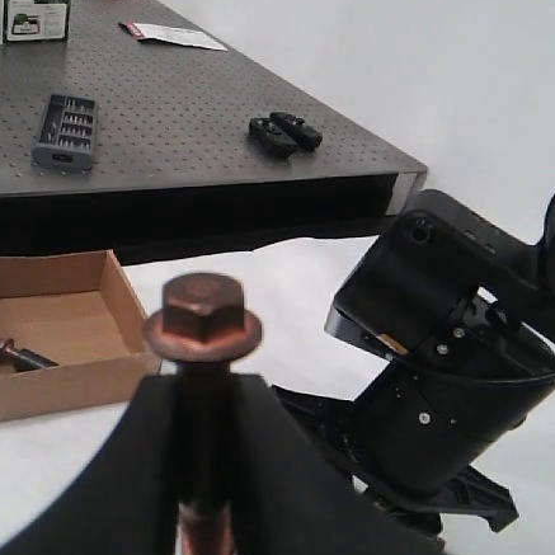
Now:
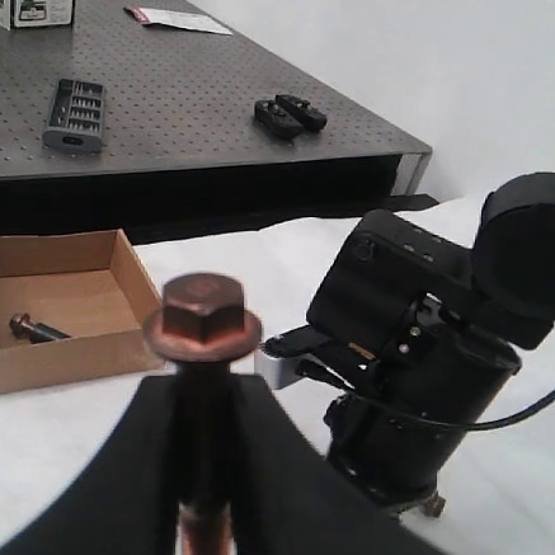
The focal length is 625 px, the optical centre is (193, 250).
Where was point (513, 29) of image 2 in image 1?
[510, 50]
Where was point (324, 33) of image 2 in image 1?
[319, 51]
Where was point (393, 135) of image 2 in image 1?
[388, 153]
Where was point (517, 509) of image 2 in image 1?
[519, 548]
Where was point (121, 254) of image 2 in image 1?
[110, 275]
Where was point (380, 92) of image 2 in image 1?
[375, 110]
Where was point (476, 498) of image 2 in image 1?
[477, 536]
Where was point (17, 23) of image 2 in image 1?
[9, 37]
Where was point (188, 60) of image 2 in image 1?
[182, 76]
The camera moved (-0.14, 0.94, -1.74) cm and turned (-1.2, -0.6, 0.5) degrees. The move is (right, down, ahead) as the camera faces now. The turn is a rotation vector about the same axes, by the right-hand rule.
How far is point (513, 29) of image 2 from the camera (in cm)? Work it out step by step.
In image 1: (510, 50)
Lens distortion: small
With the camera's turn undone = (510, 50) rotated by (1.2, 0.6, -0.5) degrees = (519, 32)
Shift in x = 519 - 513 = 6 px, too small to triangulate
Depth ≈ 85.1 cm
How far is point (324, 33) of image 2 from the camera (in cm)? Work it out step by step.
In image 1: (319, 51)
Lens distortion: small
With the camera's turn undone = (319, 51) rotated by (1.2, 0.6, -0.5) degrees = (325, 35)
Shift in y = 35 - 33 = 2 px, too small to triangulate
Depth ≈ 117.6 cm
